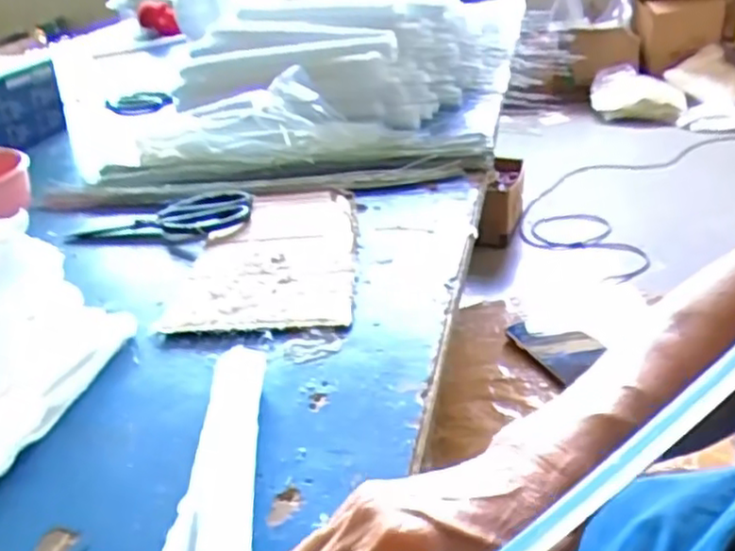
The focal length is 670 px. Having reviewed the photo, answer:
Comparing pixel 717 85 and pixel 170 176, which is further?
pixel 717 85

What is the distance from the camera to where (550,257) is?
1.871m

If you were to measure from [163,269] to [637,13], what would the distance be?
2.363m

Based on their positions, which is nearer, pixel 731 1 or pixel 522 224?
pixel 522 224

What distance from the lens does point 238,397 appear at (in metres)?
0.408

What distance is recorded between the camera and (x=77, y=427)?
434mm

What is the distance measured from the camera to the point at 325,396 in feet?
1.424

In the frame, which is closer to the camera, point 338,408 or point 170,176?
point 338,408

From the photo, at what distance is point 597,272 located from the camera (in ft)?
5.825

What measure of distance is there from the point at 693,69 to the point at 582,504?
2601mm

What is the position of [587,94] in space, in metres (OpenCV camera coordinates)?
(0.874, -0.718, 2.675)

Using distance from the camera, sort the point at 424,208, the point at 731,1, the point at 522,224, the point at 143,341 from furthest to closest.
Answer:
1. the point at 731,1
2. the point at 522,224
3. the point at 424,208
4. the point at 143,341

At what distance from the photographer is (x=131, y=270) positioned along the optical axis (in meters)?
0.624

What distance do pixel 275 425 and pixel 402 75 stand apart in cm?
59.3

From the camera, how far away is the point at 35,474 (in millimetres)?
396

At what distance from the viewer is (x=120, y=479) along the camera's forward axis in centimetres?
38.8

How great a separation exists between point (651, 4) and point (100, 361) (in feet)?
8.014

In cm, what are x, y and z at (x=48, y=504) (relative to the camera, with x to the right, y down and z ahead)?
(-17.8, 12.8, 37.6)

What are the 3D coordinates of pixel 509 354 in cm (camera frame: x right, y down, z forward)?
(17.1, 9.4, 80.5)

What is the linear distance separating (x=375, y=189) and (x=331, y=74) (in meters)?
0.209

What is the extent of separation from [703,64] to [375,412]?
244.8 cm

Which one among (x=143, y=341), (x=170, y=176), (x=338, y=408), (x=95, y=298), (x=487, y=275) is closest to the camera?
(x=338, y=408)

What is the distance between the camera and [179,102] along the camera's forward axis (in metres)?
1.006
